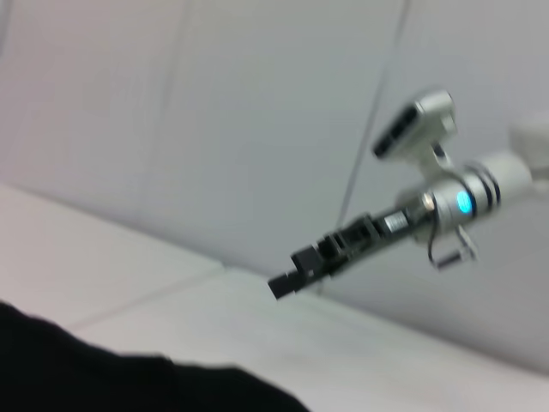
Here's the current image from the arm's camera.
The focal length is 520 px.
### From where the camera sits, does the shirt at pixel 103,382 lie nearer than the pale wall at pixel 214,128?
yes

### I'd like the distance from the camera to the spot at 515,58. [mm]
about 793 mm

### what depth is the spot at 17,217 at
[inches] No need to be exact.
about 36 in

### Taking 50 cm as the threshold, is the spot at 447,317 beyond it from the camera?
yes

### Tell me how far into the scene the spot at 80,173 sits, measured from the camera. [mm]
about 1047 mm

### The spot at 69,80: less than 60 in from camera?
yes

